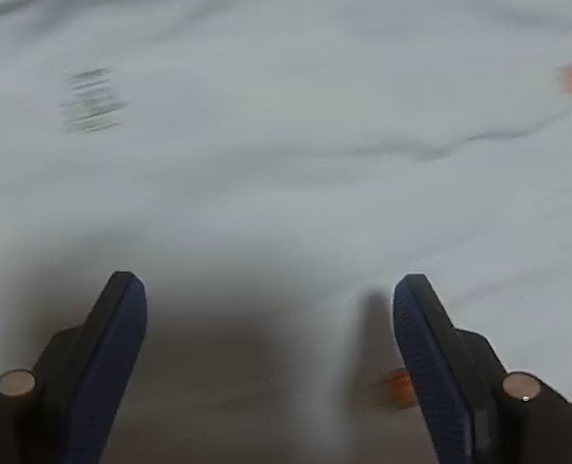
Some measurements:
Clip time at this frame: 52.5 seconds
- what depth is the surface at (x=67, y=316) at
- 12.2 centimeters
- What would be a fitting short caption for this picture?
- Gripper above wrinkled pale cloth
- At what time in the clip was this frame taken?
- 52.5 seconds
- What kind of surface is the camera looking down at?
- It looks like a pale, wrinkled sheet of cloth.
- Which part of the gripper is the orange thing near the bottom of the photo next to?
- It is right next to the gripper's right finger.
